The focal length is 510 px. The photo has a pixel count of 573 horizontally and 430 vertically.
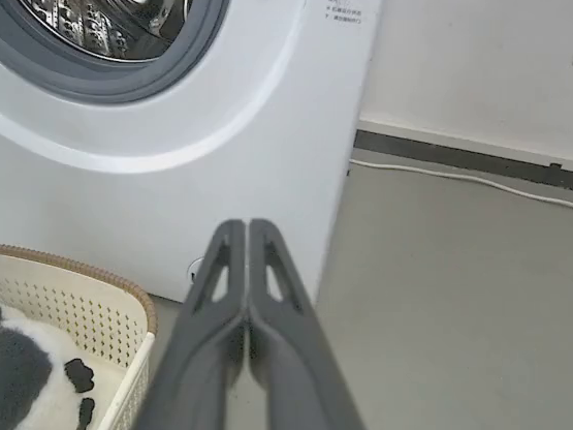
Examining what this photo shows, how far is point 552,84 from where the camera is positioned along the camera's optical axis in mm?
934

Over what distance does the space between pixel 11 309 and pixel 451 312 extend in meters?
0.612

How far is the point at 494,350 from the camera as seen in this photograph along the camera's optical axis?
742 millimetres

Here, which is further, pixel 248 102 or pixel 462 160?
pixel 462 160

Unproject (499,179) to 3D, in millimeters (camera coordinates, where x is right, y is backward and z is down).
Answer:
(419, -1049, -73)

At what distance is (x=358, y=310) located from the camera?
768mm

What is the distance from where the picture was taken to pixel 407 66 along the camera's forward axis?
3.165 ft

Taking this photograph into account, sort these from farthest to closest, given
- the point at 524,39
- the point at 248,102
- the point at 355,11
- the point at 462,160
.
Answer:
the point at 462,160 > the point at 524,39 > the point at 248,102 > the point at 355,11

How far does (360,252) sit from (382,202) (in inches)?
6.04

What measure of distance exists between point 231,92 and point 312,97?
0.281ft

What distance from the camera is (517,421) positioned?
0.663 metres

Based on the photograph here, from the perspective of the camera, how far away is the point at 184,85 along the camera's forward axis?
1.643 feet

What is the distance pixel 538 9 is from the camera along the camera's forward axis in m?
0.863

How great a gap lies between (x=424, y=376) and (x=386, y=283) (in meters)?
0.164

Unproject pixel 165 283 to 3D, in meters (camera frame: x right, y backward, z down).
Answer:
(-0.165, -0.673, 0.092)

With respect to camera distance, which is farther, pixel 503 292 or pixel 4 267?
pixel 503 292

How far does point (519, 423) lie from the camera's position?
661 millimetres

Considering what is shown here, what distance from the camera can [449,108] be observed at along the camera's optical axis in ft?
3.273

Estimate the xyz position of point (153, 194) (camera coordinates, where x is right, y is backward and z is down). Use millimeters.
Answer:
(-157, -576, -24)

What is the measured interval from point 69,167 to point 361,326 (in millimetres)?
457

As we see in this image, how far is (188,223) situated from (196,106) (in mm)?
148

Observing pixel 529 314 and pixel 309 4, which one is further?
pixel 529 314

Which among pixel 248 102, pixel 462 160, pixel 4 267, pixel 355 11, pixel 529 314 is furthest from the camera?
pixel 462 160
